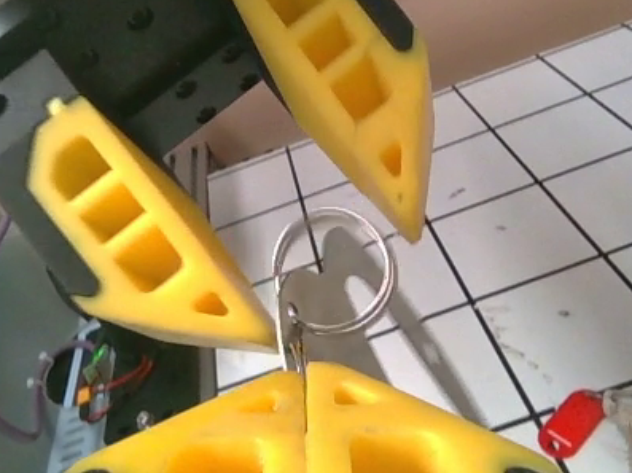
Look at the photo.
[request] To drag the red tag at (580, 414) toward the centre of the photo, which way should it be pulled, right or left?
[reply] Left.
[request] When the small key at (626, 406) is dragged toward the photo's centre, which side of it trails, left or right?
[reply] Right.
